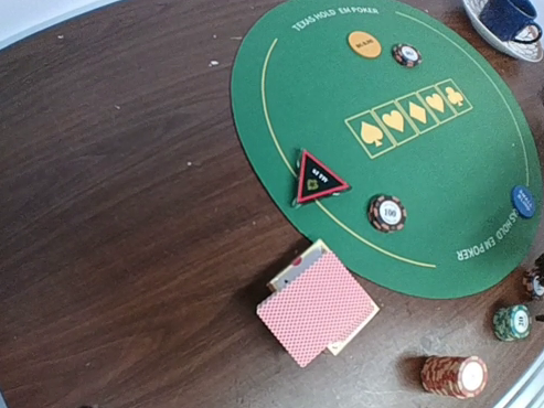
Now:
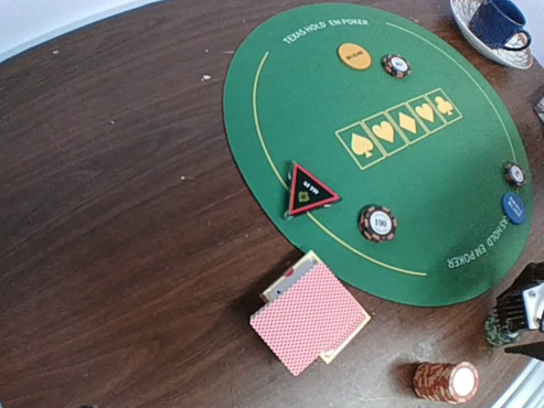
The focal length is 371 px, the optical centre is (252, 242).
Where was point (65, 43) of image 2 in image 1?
[71, 28]
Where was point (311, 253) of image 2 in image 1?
[320, 242]
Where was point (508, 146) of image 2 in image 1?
[518, 139]
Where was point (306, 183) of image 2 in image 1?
[315, 171]
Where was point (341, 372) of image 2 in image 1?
[348, 364]
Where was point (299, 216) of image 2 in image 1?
[308, 204]
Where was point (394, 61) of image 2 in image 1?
[404, 50]
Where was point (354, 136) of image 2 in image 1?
[364, 124]
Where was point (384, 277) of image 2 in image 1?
[393, 268]
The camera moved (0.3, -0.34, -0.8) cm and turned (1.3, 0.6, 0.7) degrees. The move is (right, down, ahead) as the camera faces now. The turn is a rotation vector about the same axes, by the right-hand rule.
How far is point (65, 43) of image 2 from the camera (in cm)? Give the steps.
Same point in image 1: (71, 28)
Lens distortion: too large to triangulate
Estimated depth ≈ 41.2 cm
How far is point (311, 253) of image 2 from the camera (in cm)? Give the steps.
Same point in image 1: (320, 242)
Lens distortion: small
With the camera's turn undone = (320, 242) rotated by (-1.3, -0.6, -0.7) degrees = (316, 250)
Parallax in x = 316 − 311 = 5 px, too small to triangulate
Estimated depth ≈ 35.9 cm
